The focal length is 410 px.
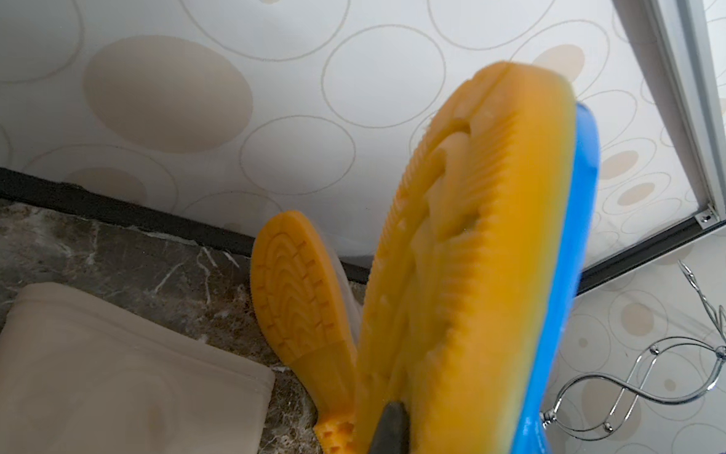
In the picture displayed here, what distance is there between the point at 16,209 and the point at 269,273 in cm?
17.2

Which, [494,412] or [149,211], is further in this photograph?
[149,211]

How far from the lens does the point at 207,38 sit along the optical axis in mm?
290

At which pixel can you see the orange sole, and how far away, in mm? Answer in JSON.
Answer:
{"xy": [470, 269], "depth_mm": 65}

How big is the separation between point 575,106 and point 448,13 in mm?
255

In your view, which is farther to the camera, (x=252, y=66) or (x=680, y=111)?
(x=680, y=111)

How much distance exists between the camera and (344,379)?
14.81 inches

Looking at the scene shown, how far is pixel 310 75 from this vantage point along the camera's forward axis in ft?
1.070

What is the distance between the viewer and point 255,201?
17.34 inches

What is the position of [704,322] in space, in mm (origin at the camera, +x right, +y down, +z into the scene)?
(595, 158, 643)

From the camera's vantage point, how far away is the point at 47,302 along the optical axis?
0.921 ft

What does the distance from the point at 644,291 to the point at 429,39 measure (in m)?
0.686

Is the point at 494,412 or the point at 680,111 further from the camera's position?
the point at 680,111

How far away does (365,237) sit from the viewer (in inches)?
21.26

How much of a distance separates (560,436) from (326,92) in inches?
27.87

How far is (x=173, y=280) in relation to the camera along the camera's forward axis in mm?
375

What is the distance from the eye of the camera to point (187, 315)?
0.371 m

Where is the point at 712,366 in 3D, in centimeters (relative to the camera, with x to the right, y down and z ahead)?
(58.8, 22.3, 62.4)
